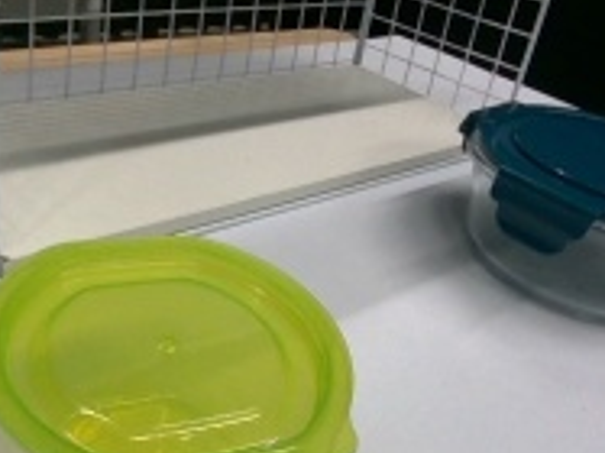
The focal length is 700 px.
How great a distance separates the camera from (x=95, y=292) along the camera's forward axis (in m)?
0.216

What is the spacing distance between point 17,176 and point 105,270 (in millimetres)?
154

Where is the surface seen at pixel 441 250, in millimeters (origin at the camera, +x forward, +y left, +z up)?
(403, -77, -13)

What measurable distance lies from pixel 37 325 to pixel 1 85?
33.3 centimetres

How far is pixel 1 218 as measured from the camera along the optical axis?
1.034 feet

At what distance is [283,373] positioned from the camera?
0.661 feet

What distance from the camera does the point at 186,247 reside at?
241mm

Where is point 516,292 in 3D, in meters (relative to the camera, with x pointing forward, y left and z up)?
(0.381, -0.111, -0.035)

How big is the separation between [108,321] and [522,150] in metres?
0.269

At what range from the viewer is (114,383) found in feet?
0.610

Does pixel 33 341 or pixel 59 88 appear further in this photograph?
pixel 59 88

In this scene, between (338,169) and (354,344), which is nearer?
(354,344)

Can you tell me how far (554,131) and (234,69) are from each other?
270 millimetres

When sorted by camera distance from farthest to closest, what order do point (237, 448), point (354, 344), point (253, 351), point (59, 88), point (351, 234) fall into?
point (59, 88), point (351, 234), point (354, 344), point (253, 351), point (237, 448)

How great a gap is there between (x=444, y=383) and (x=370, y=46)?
525 millimetres

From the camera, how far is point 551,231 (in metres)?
0.382

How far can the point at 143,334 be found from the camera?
8.07 inches

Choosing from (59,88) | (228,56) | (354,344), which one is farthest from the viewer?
(228,56)

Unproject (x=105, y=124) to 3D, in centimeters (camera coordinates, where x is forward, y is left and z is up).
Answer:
(42.2, 12.2, 6.3)

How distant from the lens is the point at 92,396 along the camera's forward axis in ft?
0.592

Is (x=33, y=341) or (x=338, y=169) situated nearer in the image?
(x=33, y=341)

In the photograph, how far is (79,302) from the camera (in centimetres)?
21.0

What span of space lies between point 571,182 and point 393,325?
0.123m
